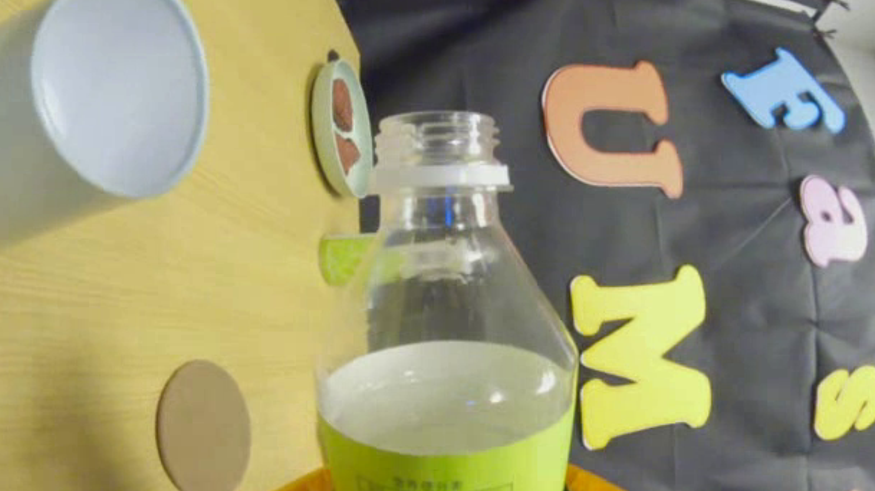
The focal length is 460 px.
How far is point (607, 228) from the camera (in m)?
0.816
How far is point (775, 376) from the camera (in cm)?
79.9
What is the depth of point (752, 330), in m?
0.812
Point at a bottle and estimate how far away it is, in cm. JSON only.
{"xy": [448, 358], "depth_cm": 9.5}
